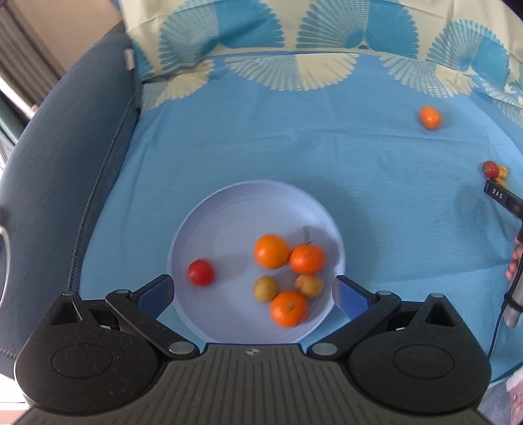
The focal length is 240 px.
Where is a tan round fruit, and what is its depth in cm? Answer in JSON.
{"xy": [309, 285], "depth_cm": 23.6}
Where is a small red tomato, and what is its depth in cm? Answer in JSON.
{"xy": [200, 272], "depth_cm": 25.9}
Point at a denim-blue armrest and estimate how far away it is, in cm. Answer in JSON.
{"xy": [64, 164], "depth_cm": 27.5}
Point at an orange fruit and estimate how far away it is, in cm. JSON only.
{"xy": [287, 309], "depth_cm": 22.3}
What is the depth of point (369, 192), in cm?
28.6
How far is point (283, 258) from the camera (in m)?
0.249
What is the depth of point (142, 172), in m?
0.355
